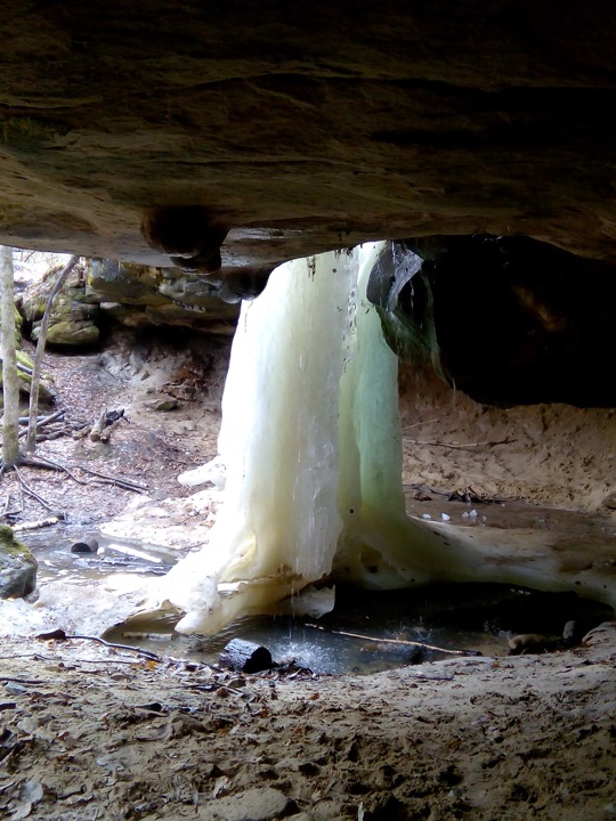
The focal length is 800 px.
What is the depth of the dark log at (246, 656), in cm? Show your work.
Edges: (221, 650), (274, 665)
Physical span ≈ 38.0 cm
Apparent span = √((274 − 221)² + (665 − 650)²) = 55 px
Depth = focal length × physical span ÷ apparent span = 800 × 38.0 ÷ 55 = 552.7 cm
